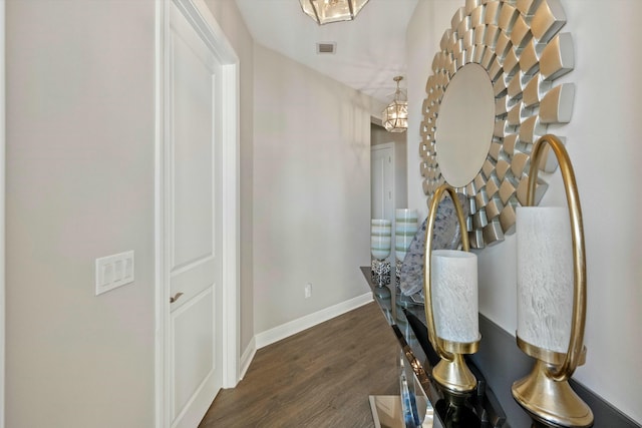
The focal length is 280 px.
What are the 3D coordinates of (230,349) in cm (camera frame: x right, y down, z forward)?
(-64, 95, 200)

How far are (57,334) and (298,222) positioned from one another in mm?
2223

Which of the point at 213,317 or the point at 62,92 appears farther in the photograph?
the point at 213,317

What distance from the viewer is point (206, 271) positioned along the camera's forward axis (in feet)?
5.77

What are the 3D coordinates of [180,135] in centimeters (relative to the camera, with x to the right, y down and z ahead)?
(-73, -40, 146)

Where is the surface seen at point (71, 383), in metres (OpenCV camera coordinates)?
(-0.68, 0.47, 0.78)

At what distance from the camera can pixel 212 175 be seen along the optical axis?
6.03 ft

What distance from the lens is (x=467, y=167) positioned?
1.18 metres

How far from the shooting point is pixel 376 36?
2.43 metres

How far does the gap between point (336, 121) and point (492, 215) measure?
2618 millimetres

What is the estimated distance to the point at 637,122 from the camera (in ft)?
1.78

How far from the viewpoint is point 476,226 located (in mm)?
1074

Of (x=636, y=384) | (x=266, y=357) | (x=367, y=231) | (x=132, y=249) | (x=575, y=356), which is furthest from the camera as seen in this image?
(x=367, y=231)

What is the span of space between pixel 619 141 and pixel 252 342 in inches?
100

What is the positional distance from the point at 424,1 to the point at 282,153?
62.9 inches

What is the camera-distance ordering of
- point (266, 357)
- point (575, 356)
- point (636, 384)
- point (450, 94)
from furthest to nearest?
point (266, 357) > point (450, 94) > point (636, 384) > point (575, 356)

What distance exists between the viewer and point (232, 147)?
6.52ft

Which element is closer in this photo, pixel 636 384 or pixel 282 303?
pixel 636 384

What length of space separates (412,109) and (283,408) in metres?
2.14

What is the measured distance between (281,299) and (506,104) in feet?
7.87

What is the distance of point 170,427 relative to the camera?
1313mm

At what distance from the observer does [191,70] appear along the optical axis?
158cm

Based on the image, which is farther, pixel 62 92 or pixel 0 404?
pixel 62 92
